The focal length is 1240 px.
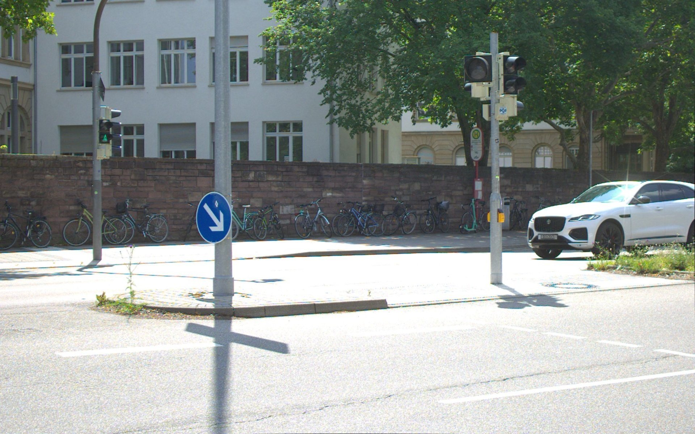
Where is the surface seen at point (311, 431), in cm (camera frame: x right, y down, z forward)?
(-21, 135, 770)

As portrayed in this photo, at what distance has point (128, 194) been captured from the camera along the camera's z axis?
3246 centimetres

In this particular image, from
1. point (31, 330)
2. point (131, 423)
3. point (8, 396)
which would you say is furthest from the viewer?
point (31, 330)

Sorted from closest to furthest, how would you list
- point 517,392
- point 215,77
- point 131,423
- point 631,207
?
1. point 131,423
2. point 517,392
3. point 631,207
4. point 215,77

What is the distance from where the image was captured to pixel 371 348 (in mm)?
11362

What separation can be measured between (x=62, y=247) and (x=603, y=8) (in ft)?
60.8

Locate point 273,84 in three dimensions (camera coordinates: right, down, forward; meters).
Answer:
(-2.91, -5.19, 50.29)

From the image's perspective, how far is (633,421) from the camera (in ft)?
26.7

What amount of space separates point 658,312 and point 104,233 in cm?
1606

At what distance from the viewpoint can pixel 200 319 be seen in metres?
13.1

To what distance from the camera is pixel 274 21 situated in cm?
5016

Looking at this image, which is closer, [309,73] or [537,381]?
[537,381]

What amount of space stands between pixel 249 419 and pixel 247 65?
143 feet

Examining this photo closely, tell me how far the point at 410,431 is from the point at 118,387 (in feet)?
7.74

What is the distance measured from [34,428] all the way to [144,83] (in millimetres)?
45470

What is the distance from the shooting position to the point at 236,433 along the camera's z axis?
7654 millimetres

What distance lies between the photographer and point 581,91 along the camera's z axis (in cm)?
4844

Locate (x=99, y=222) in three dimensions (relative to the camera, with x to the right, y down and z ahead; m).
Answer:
(-6.28, 0.25, 31.63)

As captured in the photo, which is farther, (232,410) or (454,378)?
(454,378)

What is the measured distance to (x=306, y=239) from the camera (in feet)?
120

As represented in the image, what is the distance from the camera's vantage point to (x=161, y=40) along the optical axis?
169 ft

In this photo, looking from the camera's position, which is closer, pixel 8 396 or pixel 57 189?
pixel 8 396

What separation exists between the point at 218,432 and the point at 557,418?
2280 mm
